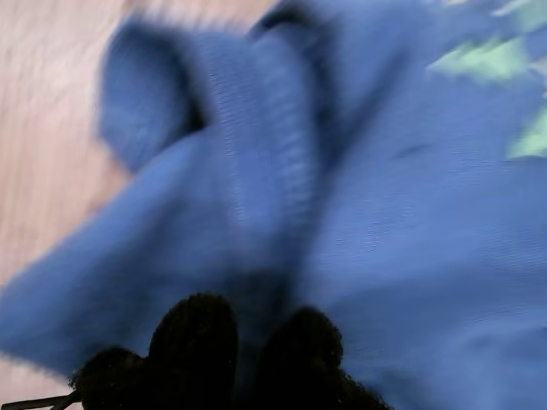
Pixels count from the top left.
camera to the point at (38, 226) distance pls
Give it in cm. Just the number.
11.5
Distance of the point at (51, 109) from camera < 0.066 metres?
No
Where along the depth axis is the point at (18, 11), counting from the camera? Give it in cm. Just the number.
11.1
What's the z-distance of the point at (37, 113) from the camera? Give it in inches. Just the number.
4.5
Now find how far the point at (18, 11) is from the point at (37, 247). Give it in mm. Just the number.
80
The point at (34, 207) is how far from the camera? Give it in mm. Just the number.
115
